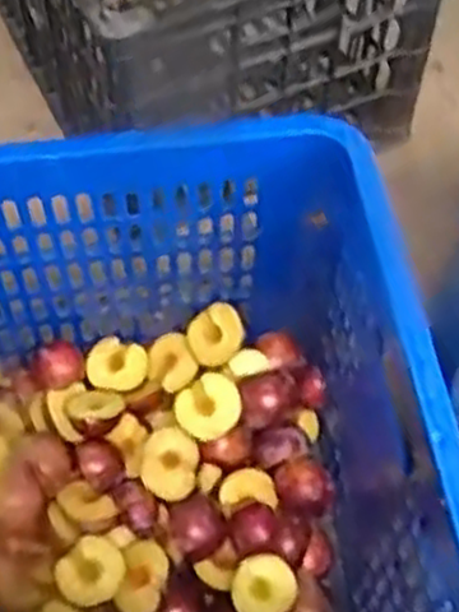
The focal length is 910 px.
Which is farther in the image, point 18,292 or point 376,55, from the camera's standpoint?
point 376,55

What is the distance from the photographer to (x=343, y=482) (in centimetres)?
73.1

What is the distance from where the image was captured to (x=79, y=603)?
0.677 metres

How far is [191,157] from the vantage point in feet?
1.974

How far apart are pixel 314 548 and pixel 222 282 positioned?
21.6 cm

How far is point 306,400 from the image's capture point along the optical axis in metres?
0.757

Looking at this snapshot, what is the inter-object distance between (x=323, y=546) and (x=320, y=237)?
0.781 feet

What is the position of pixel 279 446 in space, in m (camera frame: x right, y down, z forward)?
(0.039, 0.109, 0.729)

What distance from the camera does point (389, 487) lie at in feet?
2.257

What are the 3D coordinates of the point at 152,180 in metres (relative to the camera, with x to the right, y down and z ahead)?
(-0.053, -0.086, 0.613)

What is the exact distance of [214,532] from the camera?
27.65 inches

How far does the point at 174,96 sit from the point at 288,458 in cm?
32.8

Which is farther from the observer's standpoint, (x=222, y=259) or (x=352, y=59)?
(x=352, y=59)

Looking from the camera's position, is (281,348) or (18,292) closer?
(18,292)

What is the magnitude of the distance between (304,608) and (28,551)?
20.9 centimetres

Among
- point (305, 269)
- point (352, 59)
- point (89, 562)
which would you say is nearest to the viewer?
point (89, 562)

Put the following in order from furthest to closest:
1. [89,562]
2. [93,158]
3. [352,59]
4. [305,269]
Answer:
[352,59] → [305,269] → [89,562] → [93,158]

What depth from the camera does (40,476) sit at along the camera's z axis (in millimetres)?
719

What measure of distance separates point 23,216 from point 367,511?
0.338m

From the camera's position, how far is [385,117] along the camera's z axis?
94.8cm

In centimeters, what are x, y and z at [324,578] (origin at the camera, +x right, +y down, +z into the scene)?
(7.2, 20.7, 72.8)

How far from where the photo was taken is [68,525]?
2.314 ft

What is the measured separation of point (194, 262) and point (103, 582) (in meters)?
0.244
